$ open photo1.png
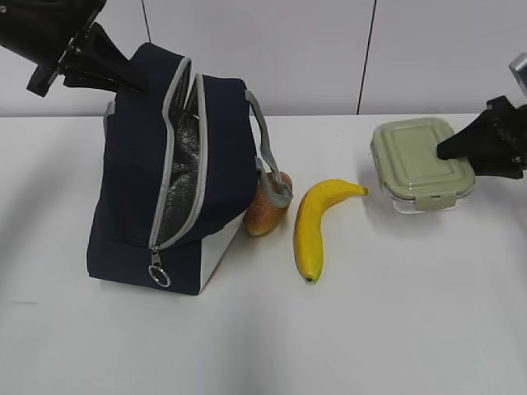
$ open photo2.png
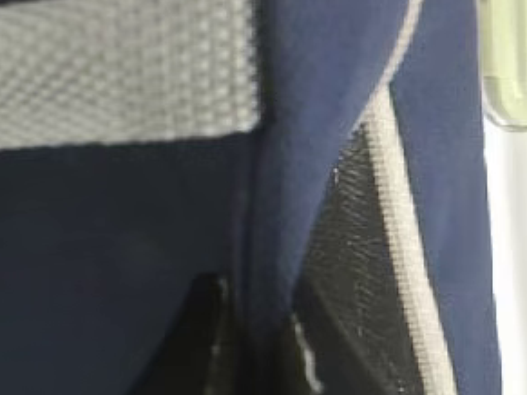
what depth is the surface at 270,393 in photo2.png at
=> approximately 9.7 centimetres
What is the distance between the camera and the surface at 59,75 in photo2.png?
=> approximately 8.9 centimetres
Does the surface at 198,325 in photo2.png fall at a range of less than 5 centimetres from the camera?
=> nope
